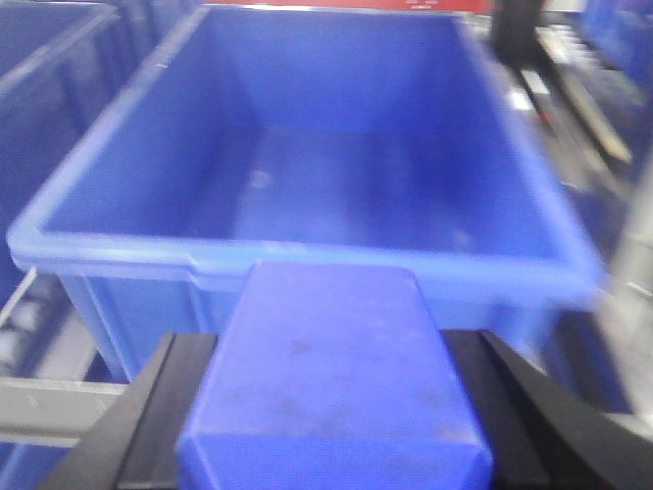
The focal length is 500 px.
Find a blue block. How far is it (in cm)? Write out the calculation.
Position in the image: (332, 390)
Edge pixels: (206, 376), (456, 376)
Size in the image = 456 - 206 = 250 px
Physical size ≈ 3.8 cm
Depth = focal length · physical size / size in the image = 500 · 3.8 / 250 = 7.6 cm
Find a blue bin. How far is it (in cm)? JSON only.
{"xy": [348, 137], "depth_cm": 72.0}
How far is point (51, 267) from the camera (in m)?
0.319
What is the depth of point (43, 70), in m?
0.559
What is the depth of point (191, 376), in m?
0.090
